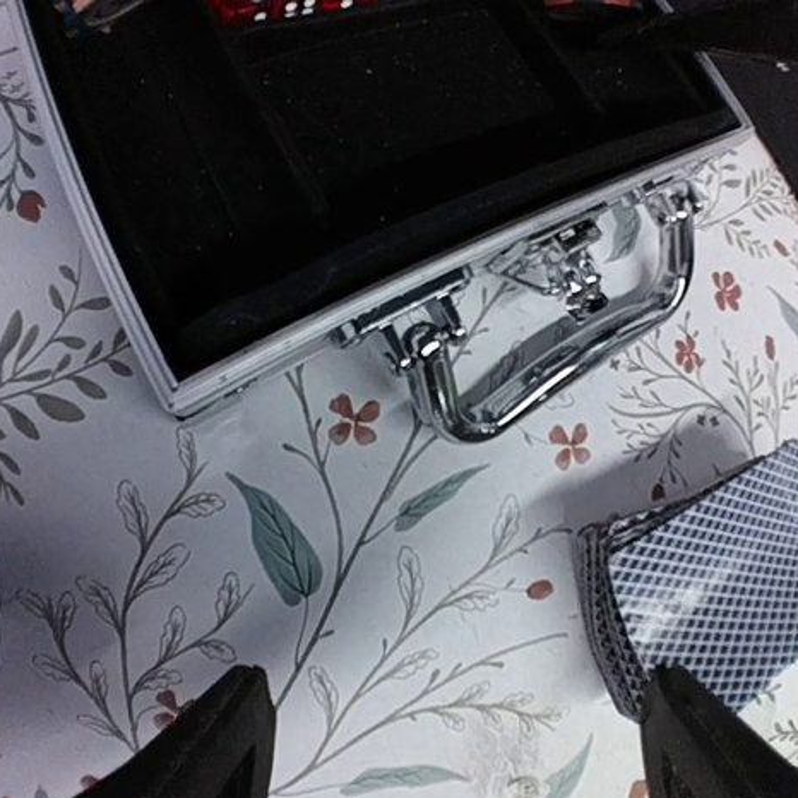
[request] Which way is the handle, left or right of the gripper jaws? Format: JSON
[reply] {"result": "right"}
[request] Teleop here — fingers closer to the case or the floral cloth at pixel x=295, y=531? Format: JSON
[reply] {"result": "floral cloth"}
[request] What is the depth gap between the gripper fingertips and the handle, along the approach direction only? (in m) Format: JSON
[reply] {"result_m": 0.108}
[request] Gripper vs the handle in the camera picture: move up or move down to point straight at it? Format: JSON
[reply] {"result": "up"}
